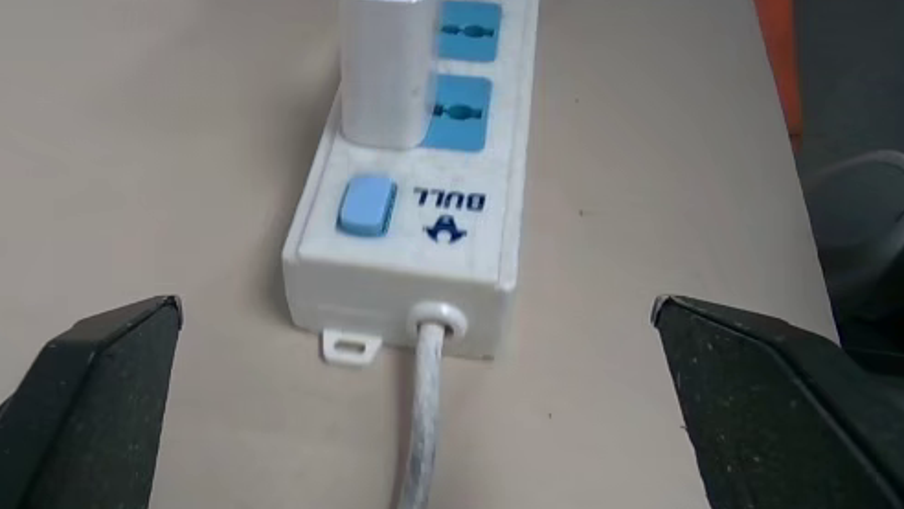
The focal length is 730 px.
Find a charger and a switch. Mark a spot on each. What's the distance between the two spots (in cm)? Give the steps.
Charger: pixel (394, 39), depth ≈ 16.5 cm
Switch: pixel (366, 204), depth ≈ 17.5 cm
Offset in the image plane ≈ 3.8 cm
Depth offset = 17.5 - 16.5 = 1.0 cm
Distance = √(offset in the image plane² + depth offset²) = √(3.8² + 1.0²) = 3.9 cm
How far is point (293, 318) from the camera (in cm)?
19.0
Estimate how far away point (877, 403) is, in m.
0.066
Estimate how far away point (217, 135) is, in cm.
23.8
